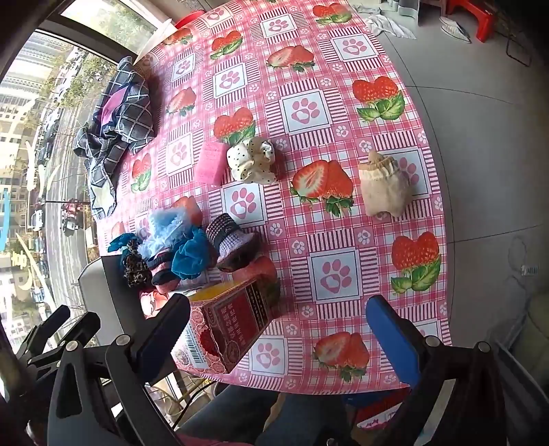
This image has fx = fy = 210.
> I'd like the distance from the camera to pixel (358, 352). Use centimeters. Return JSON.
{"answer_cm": 26.6}
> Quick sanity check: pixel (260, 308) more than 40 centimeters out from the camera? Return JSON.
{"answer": false}
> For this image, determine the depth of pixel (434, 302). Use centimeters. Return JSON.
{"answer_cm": 24.1}
